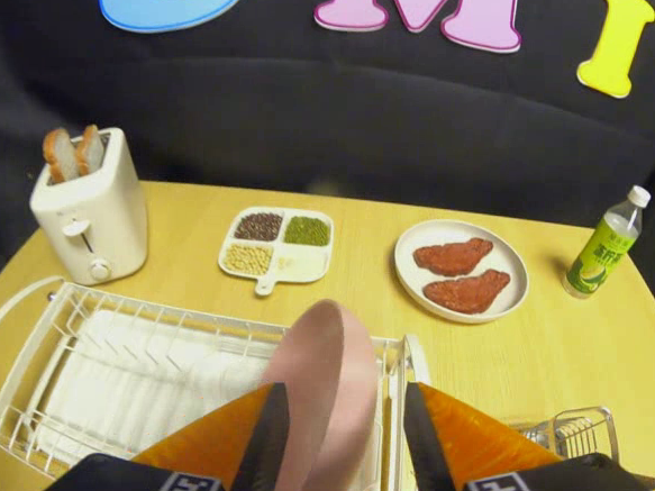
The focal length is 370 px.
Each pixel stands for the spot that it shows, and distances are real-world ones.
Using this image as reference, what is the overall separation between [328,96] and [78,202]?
17.09 inches

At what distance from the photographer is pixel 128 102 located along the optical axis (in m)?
0.566

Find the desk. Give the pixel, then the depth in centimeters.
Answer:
(583, 352), 38.9 centimeters

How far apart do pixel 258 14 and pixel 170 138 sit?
1.010 feet

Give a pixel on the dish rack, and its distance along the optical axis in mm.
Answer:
[123,363], 357 mm

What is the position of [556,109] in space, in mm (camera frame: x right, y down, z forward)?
(442, -307, 572)

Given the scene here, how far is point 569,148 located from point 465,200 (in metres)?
0.269

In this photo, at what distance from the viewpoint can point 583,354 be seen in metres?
0.387

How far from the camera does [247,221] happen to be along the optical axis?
553 mm

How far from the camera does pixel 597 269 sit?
428 mm

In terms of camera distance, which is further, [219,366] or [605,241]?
[605,241]

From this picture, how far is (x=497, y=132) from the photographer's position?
24.20 inches

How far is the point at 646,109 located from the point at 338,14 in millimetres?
712

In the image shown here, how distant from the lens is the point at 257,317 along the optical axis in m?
0.432

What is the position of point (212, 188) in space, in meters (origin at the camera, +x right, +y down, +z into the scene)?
(-0.211, -0.119, 0.646)

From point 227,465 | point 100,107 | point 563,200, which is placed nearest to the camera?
point 227,465

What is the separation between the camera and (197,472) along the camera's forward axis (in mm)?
76

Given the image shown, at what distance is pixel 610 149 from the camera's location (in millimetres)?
628

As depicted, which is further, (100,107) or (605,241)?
(100,107)
